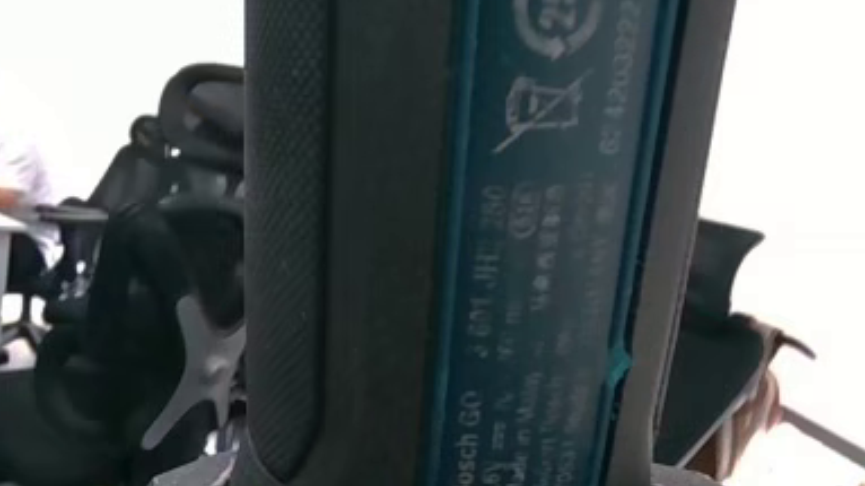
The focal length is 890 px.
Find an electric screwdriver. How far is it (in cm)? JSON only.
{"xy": [488, 21], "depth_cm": 5.5}
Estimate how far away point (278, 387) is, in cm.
6.8
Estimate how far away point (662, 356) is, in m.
0.067
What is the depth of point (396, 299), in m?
0.061
